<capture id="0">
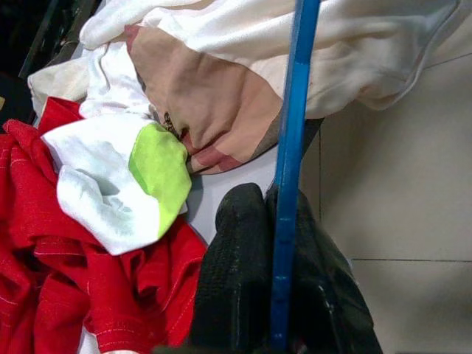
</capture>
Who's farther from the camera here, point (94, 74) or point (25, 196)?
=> point (94, 74)
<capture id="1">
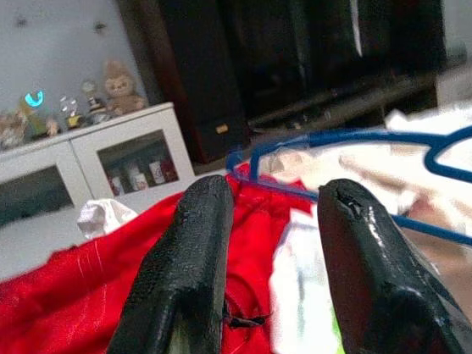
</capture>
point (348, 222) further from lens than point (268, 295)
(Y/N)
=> N
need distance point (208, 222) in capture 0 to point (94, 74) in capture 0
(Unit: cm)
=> ~28.0cm
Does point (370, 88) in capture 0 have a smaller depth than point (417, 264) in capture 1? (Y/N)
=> N
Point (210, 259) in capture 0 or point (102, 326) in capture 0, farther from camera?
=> point (102, 326) in capture 0
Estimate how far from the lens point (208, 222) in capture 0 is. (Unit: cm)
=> ~22.5cm
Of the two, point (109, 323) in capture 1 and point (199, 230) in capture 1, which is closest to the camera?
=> point (199, 230) in capture 1
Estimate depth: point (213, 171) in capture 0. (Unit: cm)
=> ~23.3cm
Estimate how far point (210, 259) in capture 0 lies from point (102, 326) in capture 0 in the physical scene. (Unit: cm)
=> ~15.9cm
